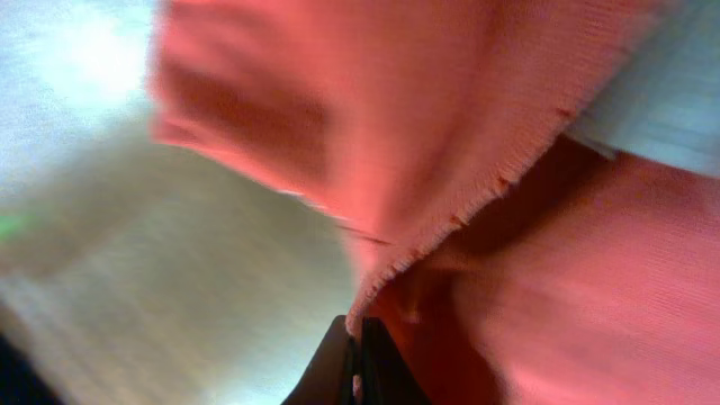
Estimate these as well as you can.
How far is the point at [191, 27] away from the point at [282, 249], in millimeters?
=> Roughly 97 mm.
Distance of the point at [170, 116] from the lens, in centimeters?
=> About 15.4 cm.
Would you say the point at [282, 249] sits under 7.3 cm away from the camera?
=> No
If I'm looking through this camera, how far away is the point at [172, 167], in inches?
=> About 6.9 in.
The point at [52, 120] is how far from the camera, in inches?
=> About 7.6 in from the camera.
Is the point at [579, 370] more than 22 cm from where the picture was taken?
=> No
